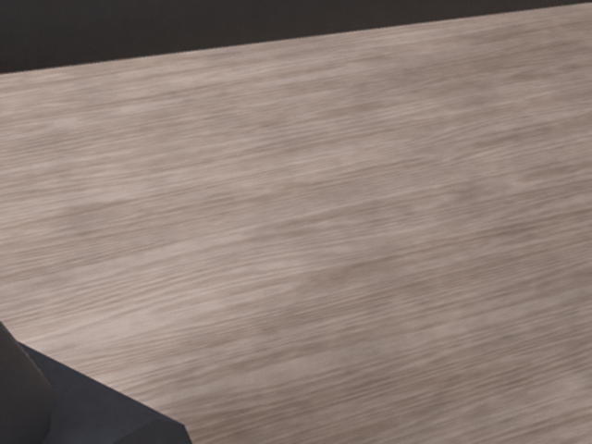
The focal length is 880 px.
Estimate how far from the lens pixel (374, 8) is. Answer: 21.4 cm
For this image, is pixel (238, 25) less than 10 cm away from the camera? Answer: no
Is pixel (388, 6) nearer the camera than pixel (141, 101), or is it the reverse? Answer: pixel (388, 6)
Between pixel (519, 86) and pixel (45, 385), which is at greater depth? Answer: pixel (519, 86)
